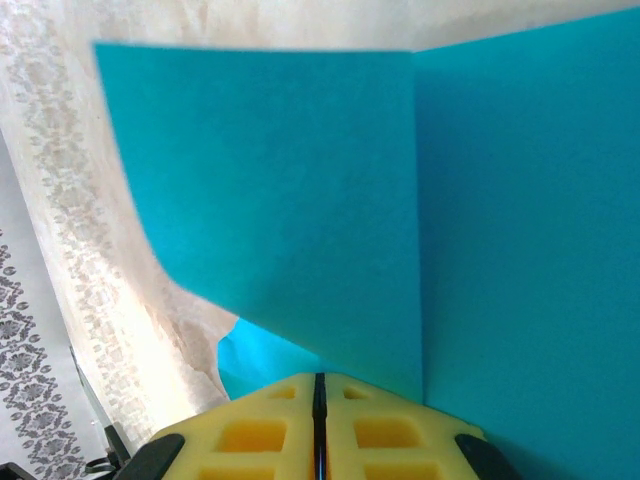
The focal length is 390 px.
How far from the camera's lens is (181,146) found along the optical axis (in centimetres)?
7.3

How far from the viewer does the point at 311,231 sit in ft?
0.231

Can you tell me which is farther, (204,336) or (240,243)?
(204,336)

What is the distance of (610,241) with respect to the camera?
4.4 cm

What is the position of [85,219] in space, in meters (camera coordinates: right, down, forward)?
(-0.156, -0.017, 0.260)

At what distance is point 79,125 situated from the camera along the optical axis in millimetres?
204

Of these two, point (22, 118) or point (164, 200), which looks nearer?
point (164, 200)

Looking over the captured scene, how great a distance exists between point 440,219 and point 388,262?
0.039ft

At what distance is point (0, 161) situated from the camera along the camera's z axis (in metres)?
0.536

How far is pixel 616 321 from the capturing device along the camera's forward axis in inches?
1.82

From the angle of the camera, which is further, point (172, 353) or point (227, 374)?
point (172, 353)

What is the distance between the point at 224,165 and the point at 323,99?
0.075 feet

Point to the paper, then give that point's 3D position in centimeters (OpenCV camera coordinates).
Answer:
(299,190), at (-0.4, -0.9, 6.8)

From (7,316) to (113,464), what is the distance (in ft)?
0.940

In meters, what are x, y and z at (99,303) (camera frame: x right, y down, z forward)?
(-0.177, 0.047, 0.312)

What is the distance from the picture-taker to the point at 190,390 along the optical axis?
7.43 inches

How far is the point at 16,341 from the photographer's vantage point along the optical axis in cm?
60.0

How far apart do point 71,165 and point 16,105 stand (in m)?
0.164
